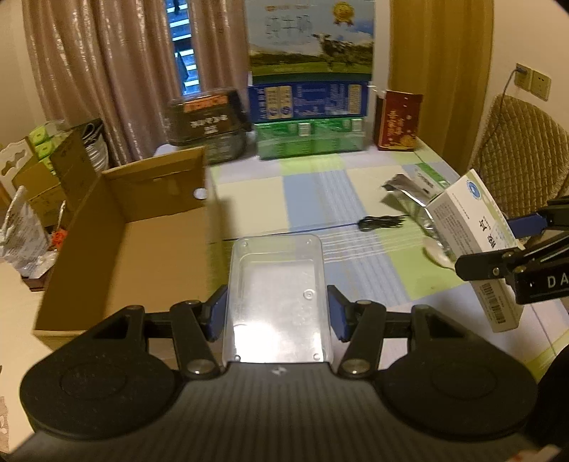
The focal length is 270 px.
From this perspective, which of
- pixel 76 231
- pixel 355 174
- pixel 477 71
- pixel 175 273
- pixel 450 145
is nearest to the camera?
pixel 76 231

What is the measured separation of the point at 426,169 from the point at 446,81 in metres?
0.557

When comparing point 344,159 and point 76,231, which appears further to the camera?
point 344,159

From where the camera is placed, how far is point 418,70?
0.678m

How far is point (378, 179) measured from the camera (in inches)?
21.65

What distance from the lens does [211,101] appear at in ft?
1.729

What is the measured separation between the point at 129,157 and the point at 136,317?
173.8 centimetres

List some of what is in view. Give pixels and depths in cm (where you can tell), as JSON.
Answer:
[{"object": "dark box", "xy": [210, 121], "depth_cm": 54.9}, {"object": "clear plastic box", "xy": [277, 291]}, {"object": "black hair tie", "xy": [381, 223]}, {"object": "tablecloth", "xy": [320, 199], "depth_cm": 50.8}, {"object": "open cardboard box", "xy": [142, 249], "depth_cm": 43.4}, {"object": "red box", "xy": [398, 121], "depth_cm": 56.9}]

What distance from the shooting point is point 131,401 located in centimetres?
4.2

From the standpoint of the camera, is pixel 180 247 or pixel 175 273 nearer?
pixel 175 273

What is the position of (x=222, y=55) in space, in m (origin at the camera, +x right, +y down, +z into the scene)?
(-0.322, -0.978, 1.268)

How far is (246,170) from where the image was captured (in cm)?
60.6

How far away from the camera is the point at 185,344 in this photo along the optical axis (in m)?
0.070

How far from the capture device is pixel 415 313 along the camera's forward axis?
0.277 ft

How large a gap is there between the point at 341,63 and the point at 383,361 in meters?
0.556

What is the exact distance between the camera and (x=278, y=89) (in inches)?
20.58

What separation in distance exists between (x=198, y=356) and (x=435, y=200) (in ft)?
0.567

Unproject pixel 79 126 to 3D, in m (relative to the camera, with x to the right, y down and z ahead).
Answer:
(-1.227, -0.612, 1.201)
